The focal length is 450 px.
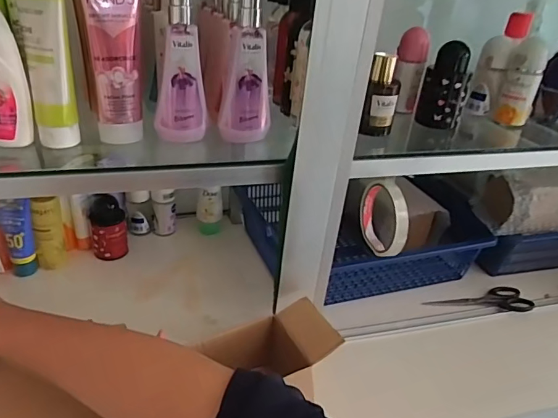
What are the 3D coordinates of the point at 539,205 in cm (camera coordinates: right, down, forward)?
(37.4, -0.5, 67.9)

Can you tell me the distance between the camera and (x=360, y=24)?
38.0 cm

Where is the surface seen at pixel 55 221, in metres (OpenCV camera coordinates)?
(-0.316, 0.017, 0.619)

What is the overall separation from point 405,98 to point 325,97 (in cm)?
26.3

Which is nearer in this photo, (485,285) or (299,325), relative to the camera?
(299,325)

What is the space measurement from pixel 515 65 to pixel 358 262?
35.3cm

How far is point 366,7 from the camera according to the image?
1.229 feet

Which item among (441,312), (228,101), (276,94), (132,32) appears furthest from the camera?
(441,312)

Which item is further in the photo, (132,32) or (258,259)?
(258,259)

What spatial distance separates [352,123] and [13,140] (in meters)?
0.32

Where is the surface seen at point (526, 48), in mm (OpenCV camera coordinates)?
(303, -198, 578)

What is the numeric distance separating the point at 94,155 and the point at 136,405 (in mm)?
449

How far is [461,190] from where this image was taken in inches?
29.47

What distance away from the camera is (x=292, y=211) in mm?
460

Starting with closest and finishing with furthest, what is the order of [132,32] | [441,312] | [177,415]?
[177,415], [132,32], [441,312]

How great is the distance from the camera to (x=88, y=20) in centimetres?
39.8

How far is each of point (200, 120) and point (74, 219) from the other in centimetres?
32.2

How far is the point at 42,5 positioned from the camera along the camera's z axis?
376 mm

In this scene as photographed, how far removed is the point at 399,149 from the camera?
0.64 metres

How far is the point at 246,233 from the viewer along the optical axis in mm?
779

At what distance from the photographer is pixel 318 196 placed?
458 mm

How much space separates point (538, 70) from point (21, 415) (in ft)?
2.24
